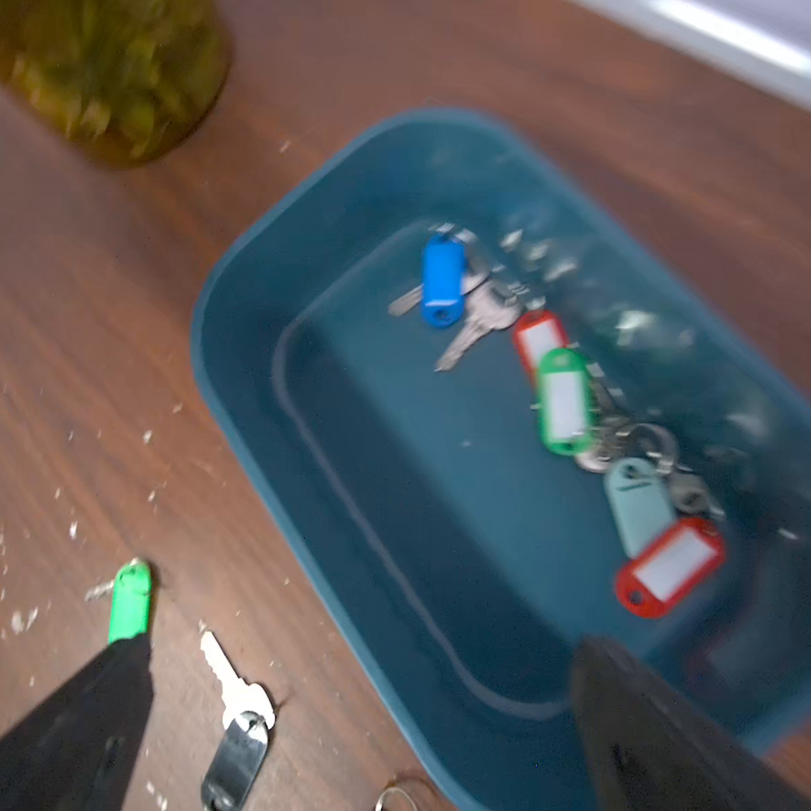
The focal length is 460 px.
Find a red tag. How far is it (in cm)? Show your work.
Position in the image: (659, 577)
Opposite edges: (625, 607), (716, 529)
Size in pixels = sqrt((716 - 625)^2 + (607 - 529)^2) = 120 px
Physical size ≈ 4.8 cm
Distance = focal length * physical size / size in pixels = 460 * 4.8 / 120 = 18.4 cm
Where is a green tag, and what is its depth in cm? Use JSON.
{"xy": [564, 401], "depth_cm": 21.3}
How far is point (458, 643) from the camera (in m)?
0.211
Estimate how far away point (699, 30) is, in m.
0.263
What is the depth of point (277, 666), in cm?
22.7
